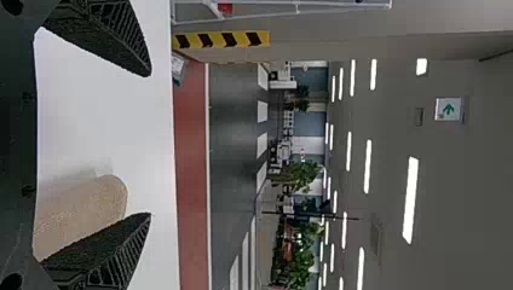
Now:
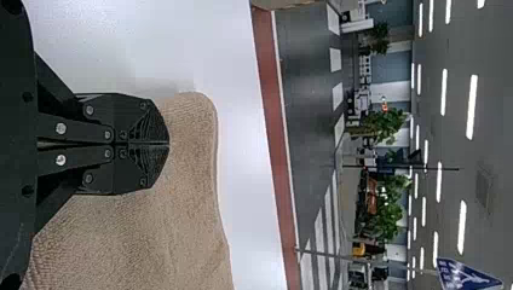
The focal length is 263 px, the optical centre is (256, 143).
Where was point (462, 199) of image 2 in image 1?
[361, 246]
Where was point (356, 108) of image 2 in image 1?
[278, 157]
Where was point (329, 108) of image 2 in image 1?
[253, 155]
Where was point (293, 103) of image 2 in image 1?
[218, 148]
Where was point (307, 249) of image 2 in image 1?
out of view
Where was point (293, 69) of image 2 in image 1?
[221, 117]
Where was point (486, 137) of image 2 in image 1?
[378, 193]
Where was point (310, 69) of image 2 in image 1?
[238, 118]
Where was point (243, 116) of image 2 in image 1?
[152, 180]
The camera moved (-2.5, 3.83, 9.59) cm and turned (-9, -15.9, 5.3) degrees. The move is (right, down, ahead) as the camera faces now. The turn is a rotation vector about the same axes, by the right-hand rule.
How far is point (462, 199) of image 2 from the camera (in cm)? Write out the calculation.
In image 1: (361, 246)
Lens distortion: small
Corrected for the turn = (361, 246) rotated by (9, 15.9, -5.3) degrees = (460, 199)
Shift in x = 460 - 462 = -2 px, too small to triangulate
Depth ≈ 563.0 cm
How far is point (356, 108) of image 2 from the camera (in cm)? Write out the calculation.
In image 1: (278, 157)
Lens distortion: small
Corrected for the turn = (278, 157) rotated by (9, 15.9, -5.3) degrees = (355, 109)
Shift in x = 355 - 356 = -1 px, too small to triangulate
Depth ≈ 887.2 cm
